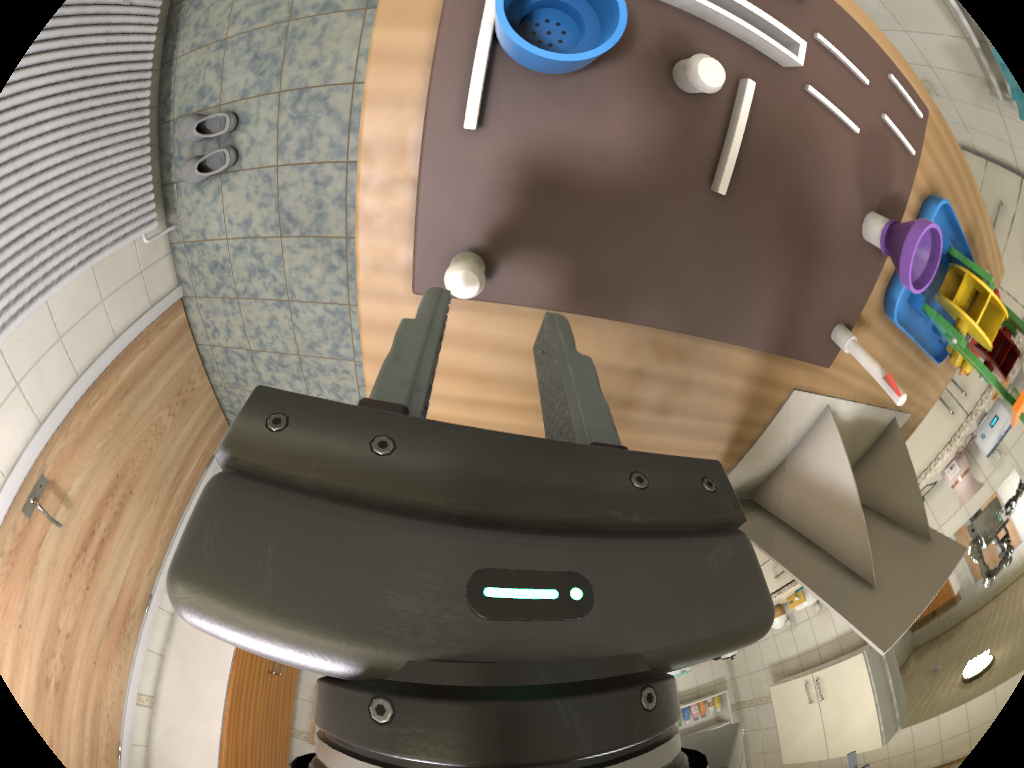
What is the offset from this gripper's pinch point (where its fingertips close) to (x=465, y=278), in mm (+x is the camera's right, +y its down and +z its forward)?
(-16, -26, 23)

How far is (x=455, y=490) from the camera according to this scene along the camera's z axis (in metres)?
0.056

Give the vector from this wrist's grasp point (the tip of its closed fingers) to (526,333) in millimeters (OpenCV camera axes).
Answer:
(17, -6, 83)

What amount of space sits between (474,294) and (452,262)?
2.3cm

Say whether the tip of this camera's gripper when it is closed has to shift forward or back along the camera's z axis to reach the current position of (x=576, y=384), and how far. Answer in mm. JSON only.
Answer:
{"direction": "back", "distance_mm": 39}

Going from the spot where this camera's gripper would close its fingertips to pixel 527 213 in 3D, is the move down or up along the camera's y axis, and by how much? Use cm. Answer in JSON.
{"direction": "up", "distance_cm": 6.4}

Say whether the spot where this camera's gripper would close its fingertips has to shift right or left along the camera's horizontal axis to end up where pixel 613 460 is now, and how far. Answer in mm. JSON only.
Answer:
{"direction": "right", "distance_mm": 29}

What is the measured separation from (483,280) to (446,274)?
2.0 cm

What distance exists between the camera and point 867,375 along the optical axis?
270mm

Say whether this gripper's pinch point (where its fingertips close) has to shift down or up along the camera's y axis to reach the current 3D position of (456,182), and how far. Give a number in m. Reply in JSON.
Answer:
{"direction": "up", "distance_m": 0.077}

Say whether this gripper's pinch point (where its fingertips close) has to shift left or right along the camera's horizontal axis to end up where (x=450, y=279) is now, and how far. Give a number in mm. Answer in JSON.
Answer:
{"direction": "left", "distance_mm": 24}

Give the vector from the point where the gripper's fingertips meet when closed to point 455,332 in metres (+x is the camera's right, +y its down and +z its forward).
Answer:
(-0.030, -0.007, 0.081)

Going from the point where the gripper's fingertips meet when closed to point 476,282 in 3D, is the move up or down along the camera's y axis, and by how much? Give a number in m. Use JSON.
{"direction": "up", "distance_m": 0.024}

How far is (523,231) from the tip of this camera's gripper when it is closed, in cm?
6.6

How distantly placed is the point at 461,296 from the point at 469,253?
0.027 meters

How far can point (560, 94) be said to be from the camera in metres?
0.133

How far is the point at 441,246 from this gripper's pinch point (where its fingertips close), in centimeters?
6.8

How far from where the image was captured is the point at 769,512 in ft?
1.180

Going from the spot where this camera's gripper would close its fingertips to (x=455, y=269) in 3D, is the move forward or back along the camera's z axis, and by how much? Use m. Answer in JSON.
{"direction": "forward", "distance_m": 0.022}

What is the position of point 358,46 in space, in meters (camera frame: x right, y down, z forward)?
(-0.419, -0.921, 0.587)
